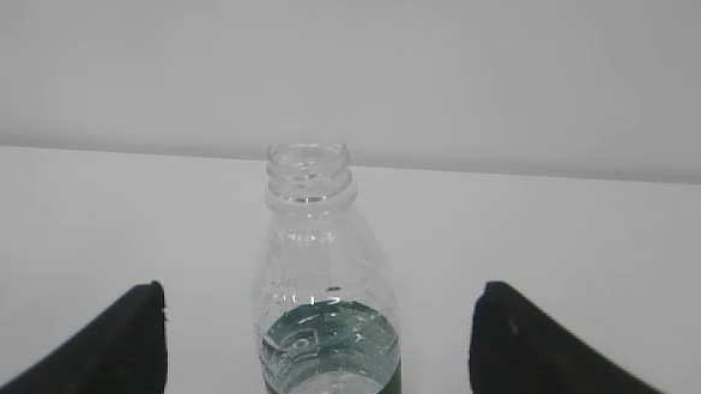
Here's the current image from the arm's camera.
Query: If the hand keeps moving straight where it points, how far until the fingertips are level with the bottle at (324, 297) in cm? Number only.
Result: 7.8
Query: what's the side-to-side gap from the fingers to the bottle at (324, 297)
Report lengths in cm. Number only. Positive means right.
Result: 0.5
